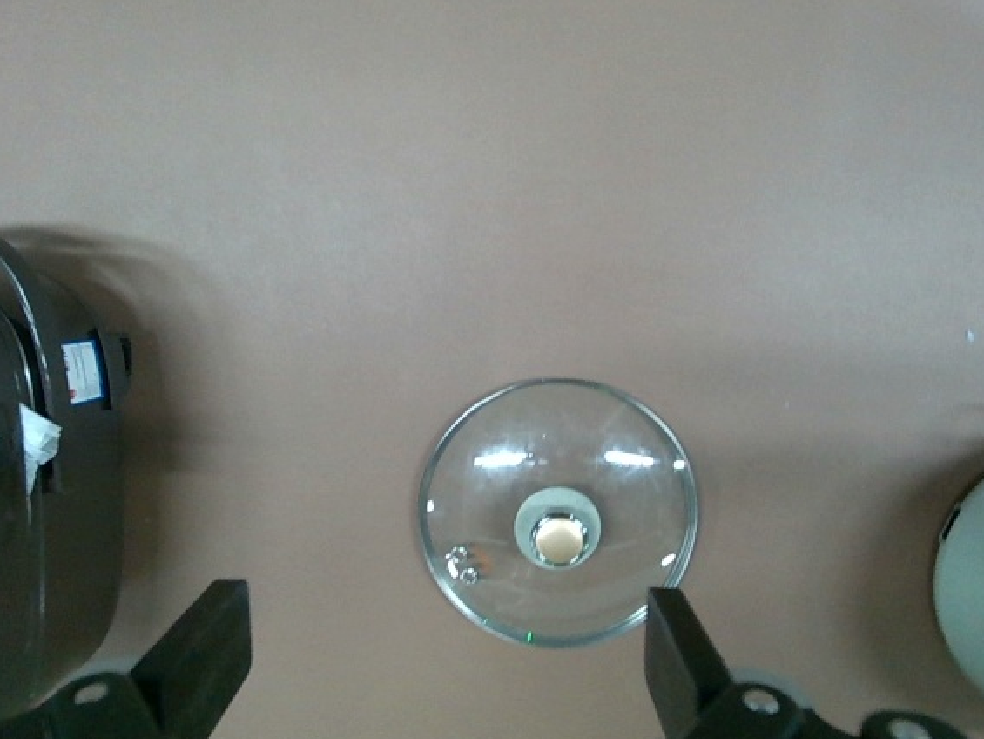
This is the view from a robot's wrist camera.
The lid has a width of 24.0 cm.
